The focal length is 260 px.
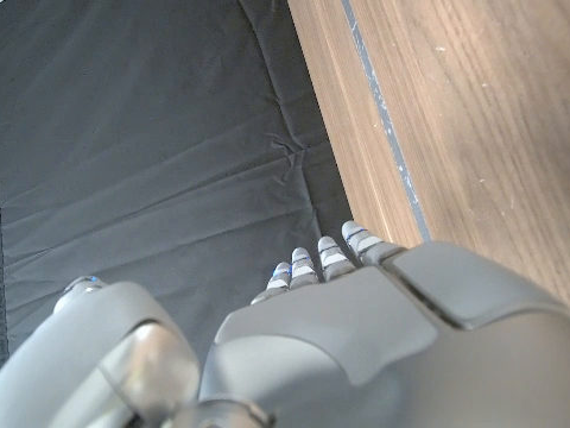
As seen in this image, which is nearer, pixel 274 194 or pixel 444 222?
pixel 444 222

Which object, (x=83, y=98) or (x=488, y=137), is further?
(x=83, y=98)

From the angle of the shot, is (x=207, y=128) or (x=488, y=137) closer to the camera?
(x=488, y=137)

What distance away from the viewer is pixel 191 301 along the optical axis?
20.07 inches

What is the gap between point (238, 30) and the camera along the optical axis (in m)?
0.596

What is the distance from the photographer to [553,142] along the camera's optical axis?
12.9cm

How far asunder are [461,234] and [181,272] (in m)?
0.472

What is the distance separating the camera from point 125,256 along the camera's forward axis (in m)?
0.530

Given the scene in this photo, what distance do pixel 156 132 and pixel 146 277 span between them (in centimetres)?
29.5

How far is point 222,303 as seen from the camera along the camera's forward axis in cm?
50.6

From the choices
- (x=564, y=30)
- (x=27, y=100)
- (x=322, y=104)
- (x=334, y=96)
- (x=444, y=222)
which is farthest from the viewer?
(x=27, y=100)

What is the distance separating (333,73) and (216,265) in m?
0.373

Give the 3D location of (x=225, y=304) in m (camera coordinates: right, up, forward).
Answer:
(-0.120, -0.164, 0.505)

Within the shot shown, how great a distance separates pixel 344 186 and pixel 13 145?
0.802 meters

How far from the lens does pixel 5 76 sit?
0.634 m

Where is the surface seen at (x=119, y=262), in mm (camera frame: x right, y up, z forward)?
(-356, -95, 529)

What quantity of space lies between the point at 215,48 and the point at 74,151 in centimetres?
39.9

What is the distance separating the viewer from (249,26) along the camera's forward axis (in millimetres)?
595

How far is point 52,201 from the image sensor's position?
0.562m

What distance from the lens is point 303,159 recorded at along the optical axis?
0.539 meters

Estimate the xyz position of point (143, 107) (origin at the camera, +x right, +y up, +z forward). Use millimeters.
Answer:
(-329, 225, 584)

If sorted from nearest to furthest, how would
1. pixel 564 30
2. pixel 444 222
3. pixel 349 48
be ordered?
pixel 564 30, pixel 444 222, pixel 349 48

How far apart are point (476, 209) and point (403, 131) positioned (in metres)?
0.097
